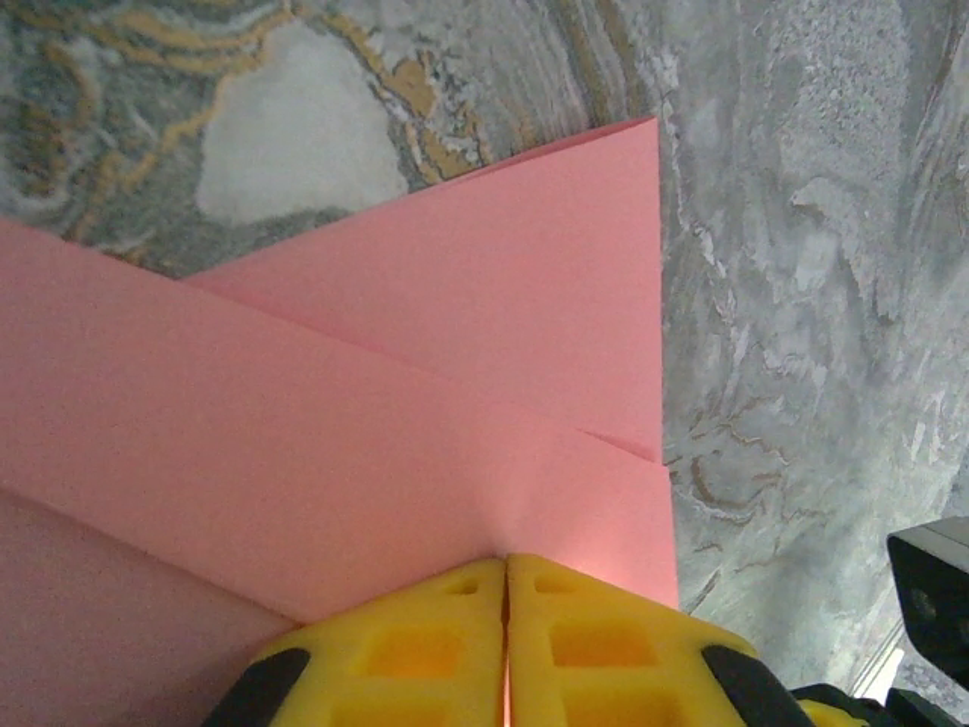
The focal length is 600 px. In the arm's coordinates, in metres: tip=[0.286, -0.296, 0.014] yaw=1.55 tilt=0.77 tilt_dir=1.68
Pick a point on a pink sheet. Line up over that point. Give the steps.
Pink sheet: pixel (380, 411)
Where the gripper would land: (491, 581)
Offset right in the picture ≈ -0.018 m
Offset up in the picture ≈ 0.036 m
Picture right, in the arm's axes = (cos(yaw), sin(yaw)) = (cos(1.55), sin(1.55)) = (0.021, 1.000)
Picture up, in the arm's axes = (-sin(yaw), cos(yaw)) = (-1.000, 0.021)
Move = offset right × picture right + offset up × picture up = -0.018 × (0.021, 1.000) + 0.036 × (-1.000, 0.021) = (-0.036, -0.017) m
New position = tip + move = (0.286, -0.296) + (-0.036, -0.017) = (0.250, -0.313) m
Distance to move = √((-0.036)² + (-0.017)²) = 0.040 m
Lined up before moving (within 0.02 m)? 0.040 ≥ 0.02, so no
